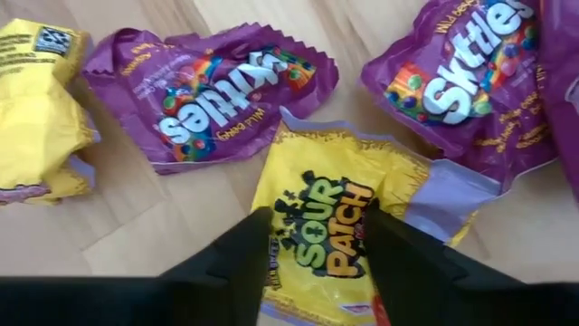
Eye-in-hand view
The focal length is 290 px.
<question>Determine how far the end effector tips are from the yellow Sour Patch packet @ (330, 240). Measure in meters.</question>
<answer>approx. 0.018 m</answer>
